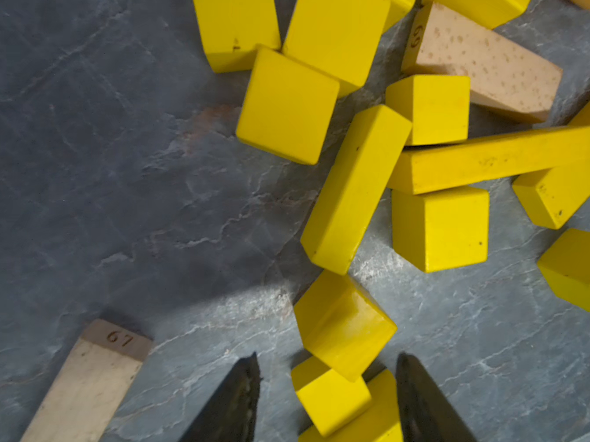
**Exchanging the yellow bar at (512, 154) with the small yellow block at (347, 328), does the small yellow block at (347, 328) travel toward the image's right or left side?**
right

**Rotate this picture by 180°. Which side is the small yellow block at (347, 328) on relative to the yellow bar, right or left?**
right

